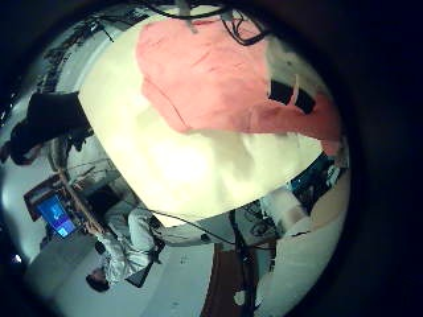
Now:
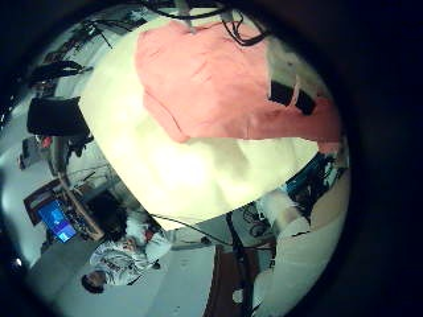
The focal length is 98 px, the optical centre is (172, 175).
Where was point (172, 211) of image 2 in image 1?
[172, 208]
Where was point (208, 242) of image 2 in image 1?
[207, 239]
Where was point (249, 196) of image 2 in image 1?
[252, 193]
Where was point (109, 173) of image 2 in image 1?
[109, 168]
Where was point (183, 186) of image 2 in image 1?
[183, 181]
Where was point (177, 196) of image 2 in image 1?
[177, 191]
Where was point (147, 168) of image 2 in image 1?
[146, 161]
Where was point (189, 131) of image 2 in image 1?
[191, 121]
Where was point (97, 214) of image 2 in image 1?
[96, 209]
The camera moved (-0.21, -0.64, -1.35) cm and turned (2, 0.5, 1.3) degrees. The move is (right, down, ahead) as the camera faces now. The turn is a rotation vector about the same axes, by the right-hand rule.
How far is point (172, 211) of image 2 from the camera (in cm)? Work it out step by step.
Match in image 1: (172, 208)
Lens distortion: small
Corrected for the turn = (172, 208) rotated by (-2, -0.5, -1.3) degrees = (172, 212)
Parallax in y = 212 - 211 = 1 px, too small to triangulate
Depth by eye ≈ 34.9 cm
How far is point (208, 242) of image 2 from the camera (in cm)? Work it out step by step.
Match in image 1: (207, 239)
Lens distortion: too large to triangulate
Depth by eye ≈ 137.4 cm
